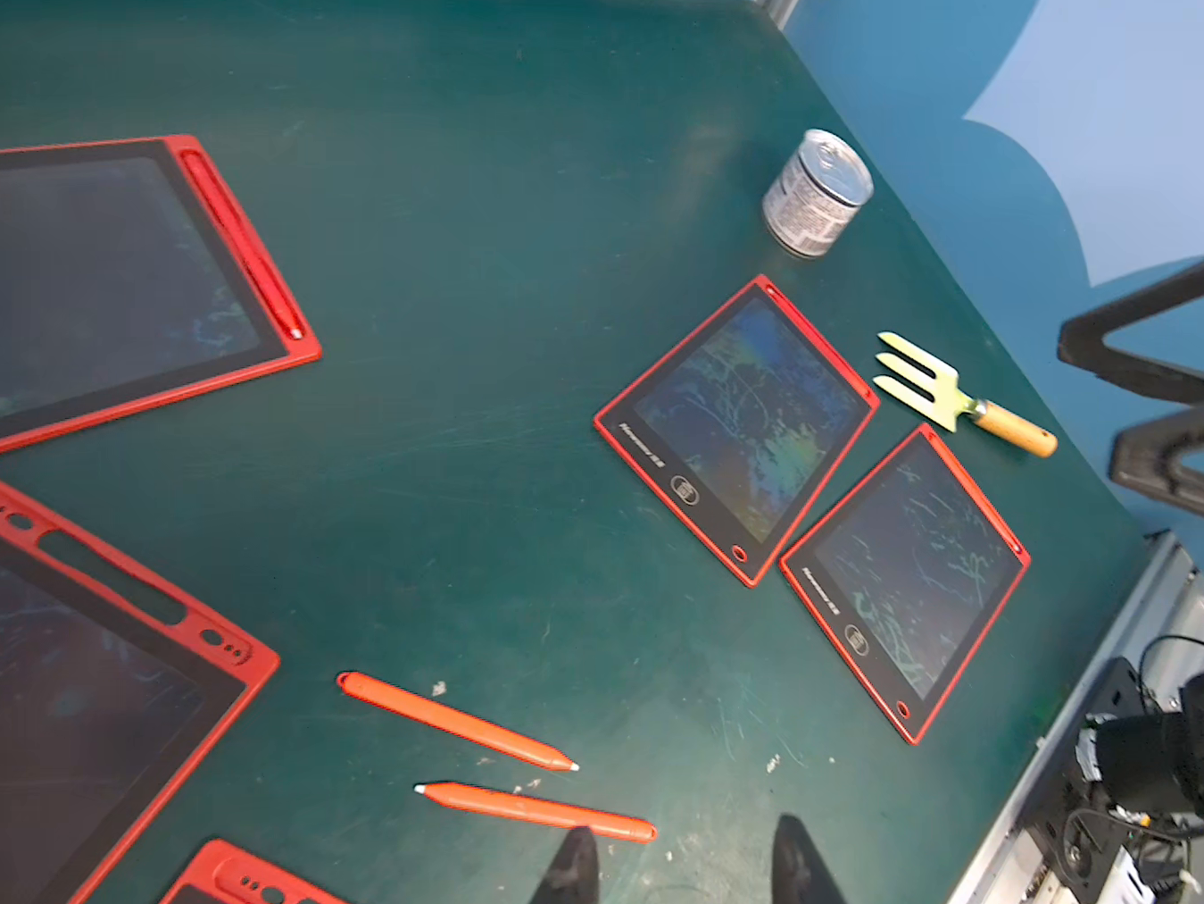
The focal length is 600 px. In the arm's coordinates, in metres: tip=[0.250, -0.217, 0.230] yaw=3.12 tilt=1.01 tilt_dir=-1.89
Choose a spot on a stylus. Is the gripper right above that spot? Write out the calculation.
Stylus: pixel (372, 691)
Spot straight below the gripper: (483, 826)
Offset right in the picture ≈ -0.056 m
Offset up in the picture ≈ 0.051 m
Picture right, in the arm's axes = (cos(yaw), sin(yaw)) = (cos(3.12), sin(3.12)) = (-1.000, 0.022)
Picture up, in the arm's axes = (-sin(yaw), cos(yaw)) = (-0.022, -1.000)
Move = offset right · picture right + offset up · picture up = -0.056 · (-1.000, 0.022) + 0.051 · (-0.022, -1.000) = (0.055, -0.052) m
Target = tip + move = (0.250, -0.217) + (0.055, -0.052) = (0.305, -0.269) m
Length of the move = √(0.055² + (-0.052)²) = 0.076 m
Lined up (within 0.02 m)? 0.076 ≥ 0.02, so no
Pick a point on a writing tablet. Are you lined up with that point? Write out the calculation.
Writing tablet: pixel (908, 565)
Spot straight below the gripper: (483, 826)
Offset right in the picture ≈ 0.281 m
Offset up in the picture ≈ 0.159 m
Picture right, in the arm's axes = (cos(yaw), sin(yaw)) = (cos(3.12), sin(3.12)) = (-1.000, 0.022)
Picture up, in the arm's axes = (-sin(yaw), cos(yaw)) = (-0.022, -1.000)
Move = offset right · picture right + offset up · picture up = 0.281 · (-1.000, 0.022) + 0.159 · (-0.022, -1.000) = (-0.284, -0.153) m
Target = tip + move = (0.250, -0.217) + (-0.284, -0.153) = (-0.034, -0.370) m
Length of the move = √((-0.284)² + (-0.153)²) = 0.323 m
Lined up (within 0.02 m)? 0.323 ≥ 0.02, so no
